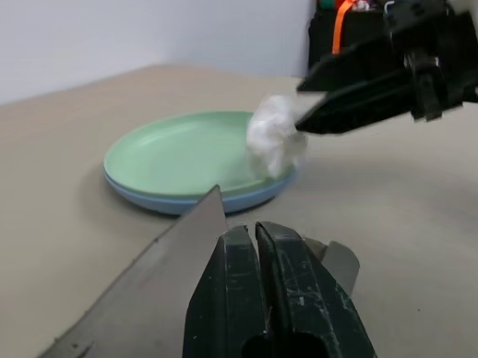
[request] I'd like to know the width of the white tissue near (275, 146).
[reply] 4.2 cm
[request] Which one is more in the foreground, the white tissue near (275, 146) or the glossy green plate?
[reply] The white tissue
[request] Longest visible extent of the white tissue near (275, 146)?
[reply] 5.9 cm
